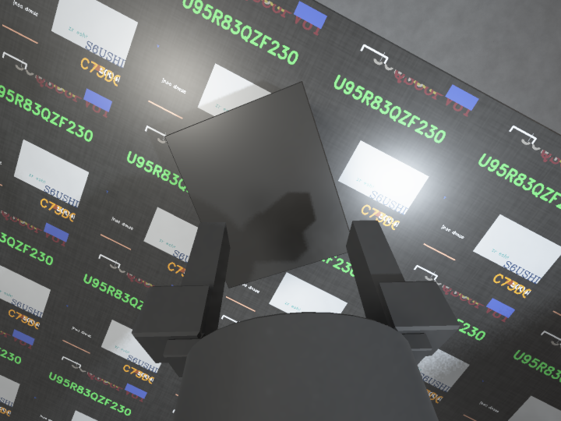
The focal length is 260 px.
Estimate the real-world distance between pixel (513, 3) and the box seen at (264, 185). (Unit: metres) A rough figure will do.
Answer:
1.39
Quick one: depth of the box seen at (264, 185)? (Unit: metres) A rough figure will do.
Answer:
0.20
Checking: how far is pixel (230, 51) from pixel (449, 222)? (Unit: metres) A rough figure will do.
Answer:
0.26
What's the z-distance of pixel (449, 222) from the camera? (Unit: metres) A rough figure will do.
Answer:
0.25
Which is at a greater distance from the camera, pixel (513, 3) or pixel (230, 51)?
Answer:
pixel (513, 3)
Compute the depth of pixel (532, 90) in camera coordinates. (Unit: metres) A rough figure will do.
Answer:
1.03
